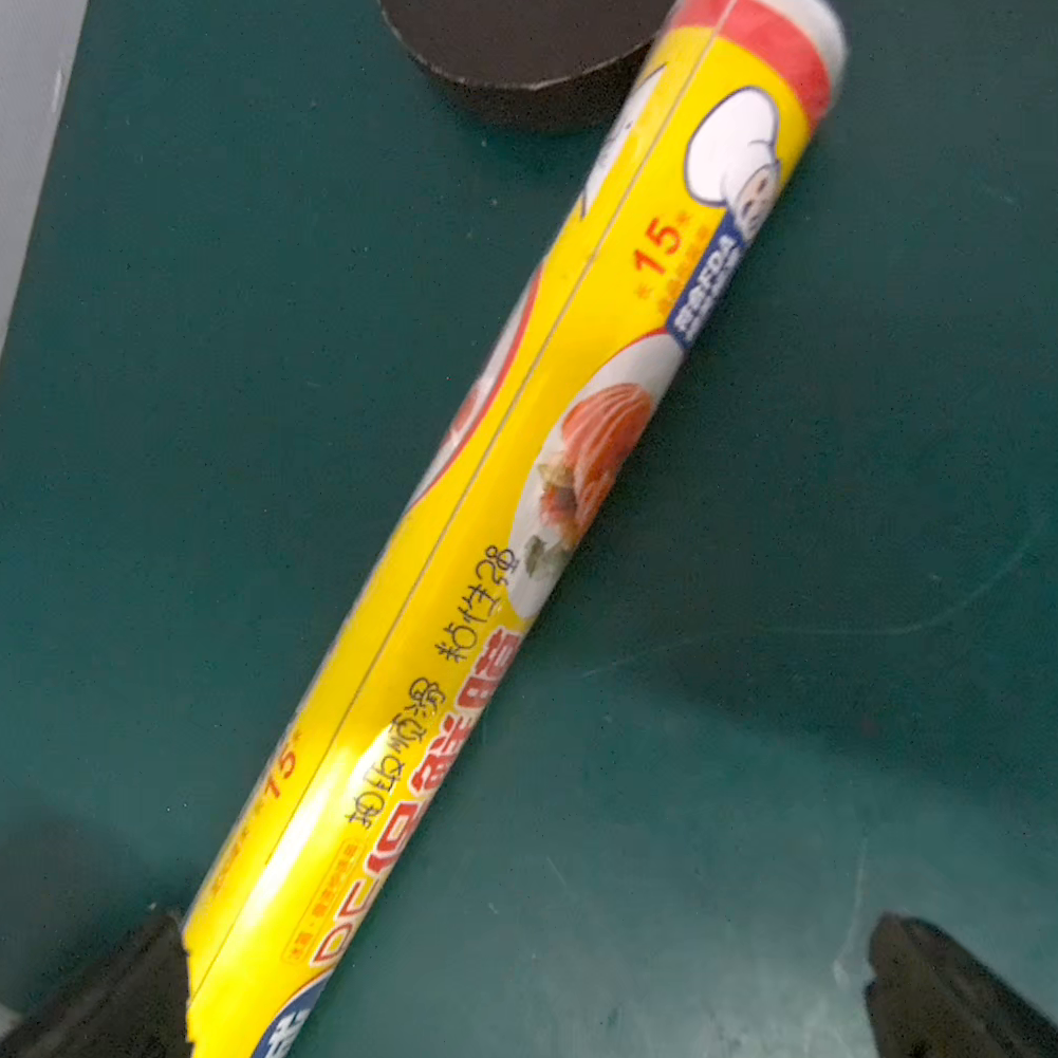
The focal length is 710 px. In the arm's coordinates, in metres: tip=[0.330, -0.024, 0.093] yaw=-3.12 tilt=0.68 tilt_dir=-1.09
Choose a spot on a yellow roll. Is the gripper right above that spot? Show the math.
Yellow roll: at (302, 820)
Where the gripper would land: (651, 825)
Offset right in the image ≈ -0.073 m
Offset up in the image ≈ 0.003 m
Image right, in the arm's axes = (cos(yaw), sin(yaw)) = (cos(-3.12), sin(-3.12)) = (-1.000, -0.022)
Image up, in the arm's axes = (-sin(yaw), cos(yaw)) = (0.022, -1.000)
Move = offset right × image right + offset up × image up = -0.073 × (-1.000, -0.022) + 0.003 × (0.022, -1.000) = (0.073, -0.001) m
Target = tip + move = (0.330, -0.024) + (0.073, -0.001) = (0.403, -0.025) m
Distance to move = √(0.073² + (-0.001)²) = 0.073 m
Lined up (within 0.02 m)? 0.073 ≥ 0.02, so no
